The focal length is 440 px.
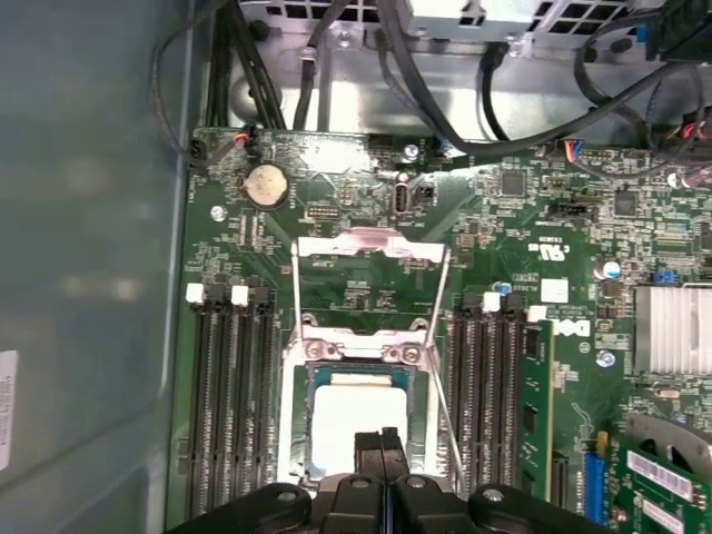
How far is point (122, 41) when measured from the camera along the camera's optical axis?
15.6 centimetres

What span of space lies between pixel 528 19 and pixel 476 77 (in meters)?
0.099

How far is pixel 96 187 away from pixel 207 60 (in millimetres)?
126

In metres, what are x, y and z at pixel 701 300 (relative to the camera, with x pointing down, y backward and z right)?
(0.014, -0.212, 0.169)

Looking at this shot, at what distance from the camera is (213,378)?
211 millimetres

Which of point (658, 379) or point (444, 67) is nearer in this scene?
point (658, 379)

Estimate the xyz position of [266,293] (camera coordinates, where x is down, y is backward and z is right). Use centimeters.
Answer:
(1.0, -19.8, -3.9)

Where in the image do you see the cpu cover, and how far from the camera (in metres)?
(371, 248), 0.217 metres

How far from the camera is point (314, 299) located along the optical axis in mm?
217

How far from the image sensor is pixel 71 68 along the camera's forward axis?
0.421 ft

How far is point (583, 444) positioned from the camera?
215 mm

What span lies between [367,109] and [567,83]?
0.111m

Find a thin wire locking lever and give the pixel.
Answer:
(446, 417)

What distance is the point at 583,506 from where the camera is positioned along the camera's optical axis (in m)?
0.212

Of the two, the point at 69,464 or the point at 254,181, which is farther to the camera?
the point at 254,181

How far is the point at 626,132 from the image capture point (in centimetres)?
23.7

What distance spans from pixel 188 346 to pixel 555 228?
19.0 cm

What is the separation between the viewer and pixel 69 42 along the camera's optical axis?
0.127 m

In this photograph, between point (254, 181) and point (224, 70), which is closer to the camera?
point (254, 181)
